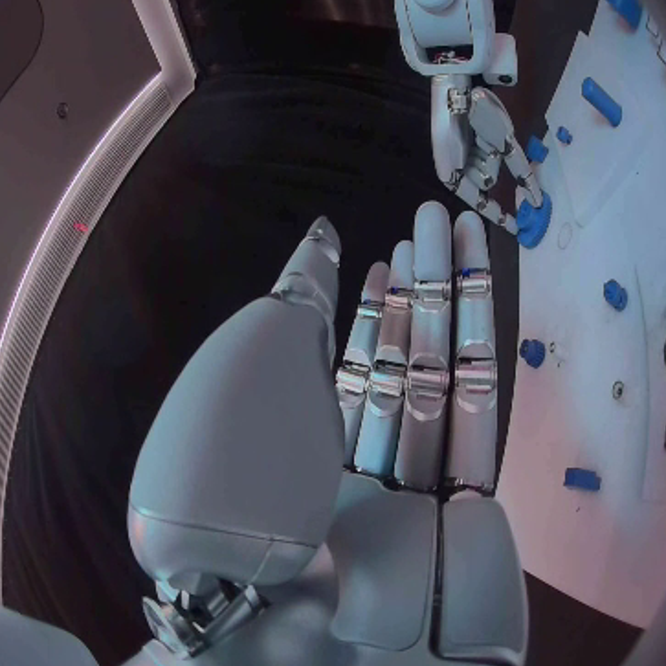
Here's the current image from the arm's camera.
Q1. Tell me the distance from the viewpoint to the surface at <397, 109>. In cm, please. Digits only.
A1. 93.3

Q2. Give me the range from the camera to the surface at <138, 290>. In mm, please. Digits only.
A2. 749

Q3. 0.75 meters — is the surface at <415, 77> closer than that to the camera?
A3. No.

